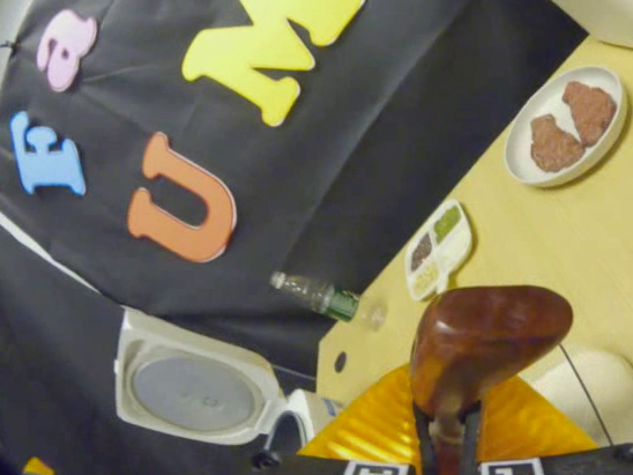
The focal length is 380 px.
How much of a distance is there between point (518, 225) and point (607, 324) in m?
0.22

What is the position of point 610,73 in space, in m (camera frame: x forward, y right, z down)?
(0.312, 0.348, -0.237)

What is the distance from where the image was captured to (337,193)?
0.81 meters

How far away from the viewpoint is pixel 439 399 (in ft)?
0.29

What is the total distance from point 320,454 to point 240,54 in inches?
31.97

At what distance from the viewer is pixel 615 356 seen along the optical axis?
0.21 metres

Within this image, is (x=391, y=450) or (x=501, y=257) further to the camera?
(x=501, y=257)

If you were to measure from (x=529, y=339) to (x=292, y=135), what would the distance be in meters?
0.76

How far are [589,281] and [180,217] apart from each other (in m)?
0.91

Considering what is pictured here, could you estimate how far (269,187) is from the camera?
84.5cm

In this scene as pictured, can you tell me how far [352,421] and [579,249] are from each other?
1.120 feet

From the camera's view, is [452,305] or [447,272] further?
[447,272]

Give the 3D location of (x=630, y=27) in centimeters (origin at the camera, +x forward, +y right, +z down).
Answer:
(24.3, 33.2, -27.9)

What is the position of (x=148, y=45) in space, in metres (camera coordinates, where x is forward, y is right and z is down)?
(0.726, -0.459, -0.490)

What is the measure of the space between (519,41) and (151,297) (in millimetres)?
1217

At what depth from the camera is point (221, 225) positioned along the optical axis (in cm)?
92.6

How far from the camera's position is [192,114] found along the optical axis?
2.618ft

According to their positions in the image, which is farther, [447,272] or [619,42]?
[447,272]

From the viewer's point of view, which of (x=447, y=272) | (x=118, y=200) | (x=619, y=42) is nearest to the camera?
(x=619, y=42)

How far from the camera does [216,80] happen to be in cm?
74.4

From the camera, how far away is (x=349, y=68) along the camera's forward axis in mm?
663

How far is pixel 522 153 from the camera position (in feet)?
1.51

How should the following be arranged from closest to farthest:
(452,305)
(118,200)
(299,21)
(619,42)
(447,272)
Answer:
(452,305) → (619,42) → (447,272) → (299,21) → (118,200)
